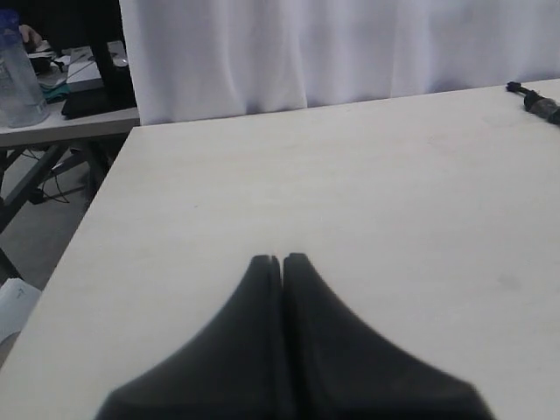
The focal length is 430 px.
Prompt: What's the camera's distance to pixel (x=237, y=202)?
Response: about 19 inches

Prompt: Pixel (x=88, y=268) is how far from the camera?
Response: about 16 inches

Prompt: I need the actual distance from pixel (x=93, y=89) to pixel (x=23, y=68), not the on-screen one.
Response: about 5 inches

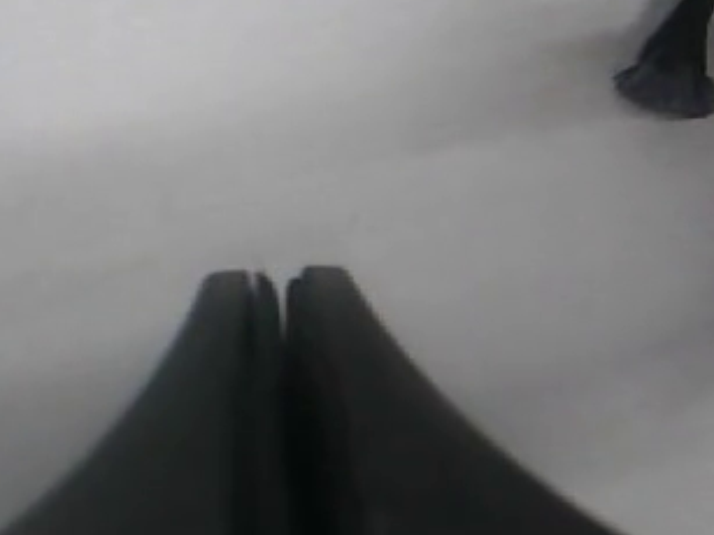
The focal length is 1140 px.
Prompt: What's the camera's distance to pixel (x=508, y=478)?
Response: about 3 inches

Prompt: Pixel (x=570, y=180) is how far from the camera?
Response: about 11 inches

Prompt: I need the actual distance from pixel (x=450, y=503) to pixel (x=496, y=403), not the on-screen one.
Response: about 9 inches

